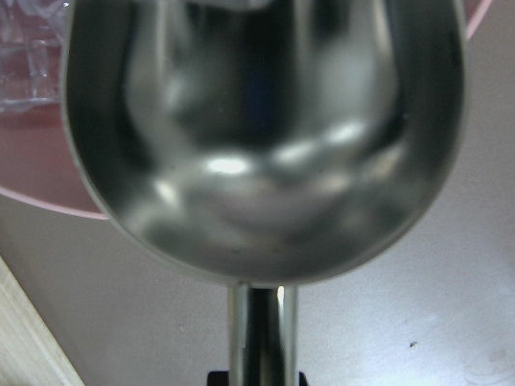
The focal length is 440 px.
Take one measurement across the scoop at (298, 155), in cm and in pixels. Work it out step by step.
Physical size ~ 9.1 cm
Edge pixels: (75, 155), (453, 155)
Size in pixels = 453 - 75 = 378 px
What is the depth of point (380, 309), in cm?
34.4
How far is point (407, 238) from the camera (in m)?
0.309
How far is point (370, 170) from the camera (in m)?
0.116
